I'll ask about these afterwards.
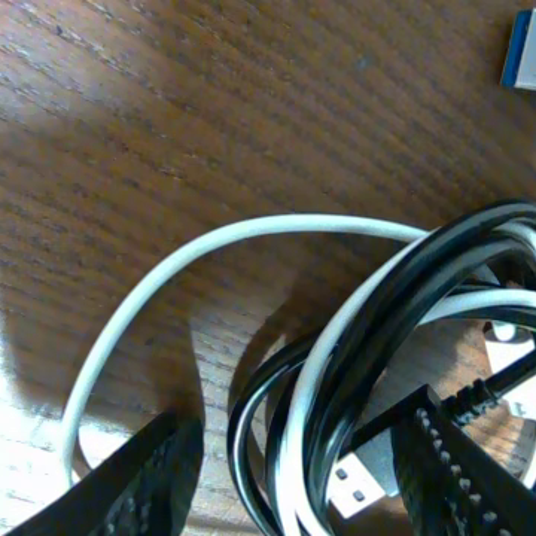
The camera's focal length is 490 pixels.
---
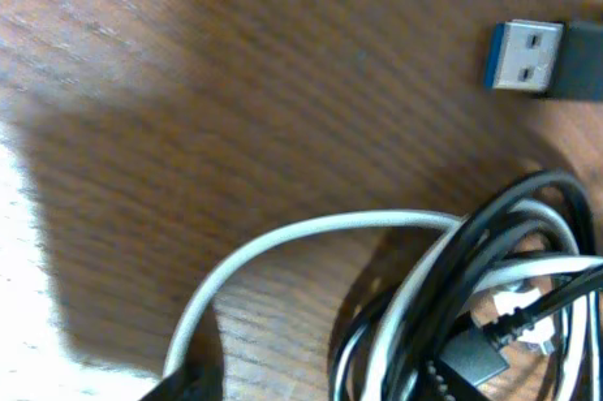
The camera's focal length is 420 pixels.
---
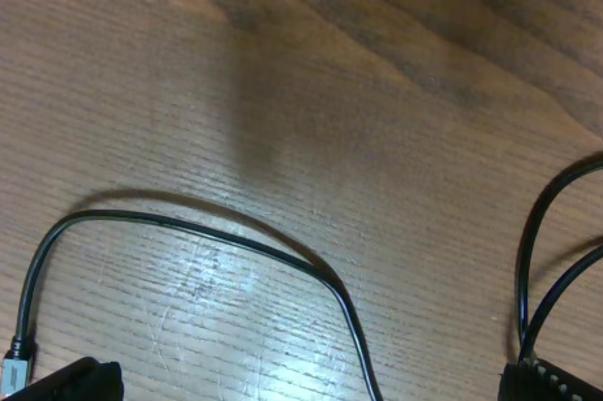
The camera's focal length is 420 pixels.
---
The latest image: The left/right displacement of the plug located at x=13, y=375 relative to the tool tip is 0.138 m left.
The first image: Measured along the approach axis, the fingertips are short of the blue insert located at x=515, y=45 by 0.019 m.
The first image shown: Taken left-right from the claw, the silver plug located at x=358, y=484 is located 0.014 m right.
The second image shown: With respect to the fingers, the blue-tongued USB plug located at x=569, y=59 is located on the right.
